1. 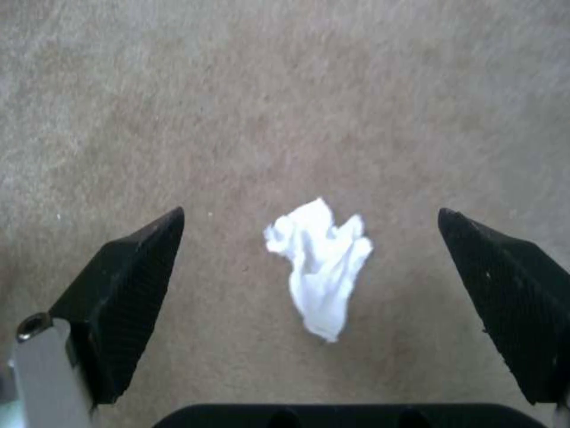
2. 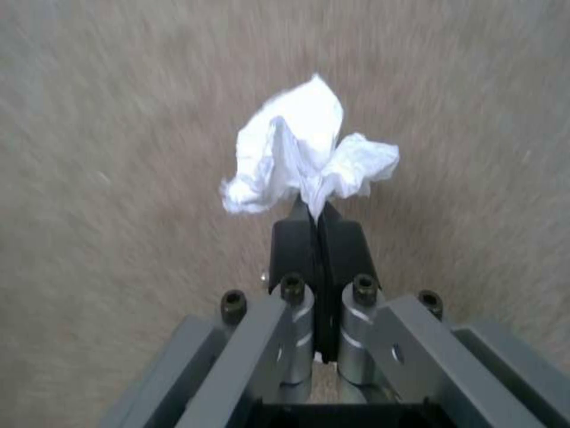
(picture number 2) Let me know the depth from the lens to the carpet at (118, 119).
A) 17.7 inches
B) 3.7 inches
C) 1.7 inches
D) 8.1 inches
D
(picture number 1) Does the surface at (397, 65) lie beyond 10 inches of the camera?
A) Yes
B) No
A
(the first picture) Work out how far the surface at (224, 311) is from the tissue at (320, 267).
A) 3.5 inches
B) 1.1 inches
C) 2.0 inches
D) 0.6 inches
A
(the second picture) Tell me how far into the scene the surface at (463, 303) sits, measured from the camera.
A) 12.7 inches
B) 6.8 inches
B
